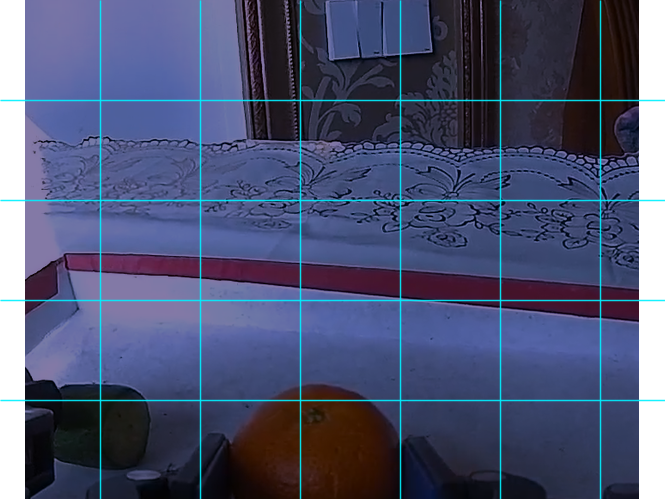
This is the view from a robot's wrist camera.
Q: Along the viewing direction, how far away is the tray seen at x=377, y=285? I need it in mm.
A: From the viewpoint of this photo, the tray seen at x=377, y=285 is 291 mm away.
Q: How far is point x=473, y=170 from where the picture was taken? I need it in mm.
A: The range from the camera to point x=473, y=170 is 519 mm.
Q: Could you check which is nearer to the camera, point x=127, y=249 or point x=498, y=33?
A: Of point x=127, y=249 and point x=498, y=33, the camera is closer to point x=127, y=249.
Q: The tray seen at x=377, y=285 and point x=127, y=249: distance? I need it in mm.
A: The distance of the tray seen at x=377, y=285 from point x=127, y=249 is about 201 mm.
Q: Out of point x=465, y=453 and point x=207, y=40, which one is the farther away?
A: Of point x=465, y=453 and point x=207, y=40, the more remote from the camera is point x=207, y=40.
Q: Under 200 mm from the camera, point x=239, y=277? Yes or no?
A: No
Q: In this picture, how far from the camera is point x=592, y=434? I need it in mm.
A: The depth at point x=592, y=434 is 225 mm.
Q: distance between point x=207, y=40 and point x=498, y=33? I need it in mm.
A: distance from point x=207, y=40 to point x=498, y=33 is roughly 513 mm
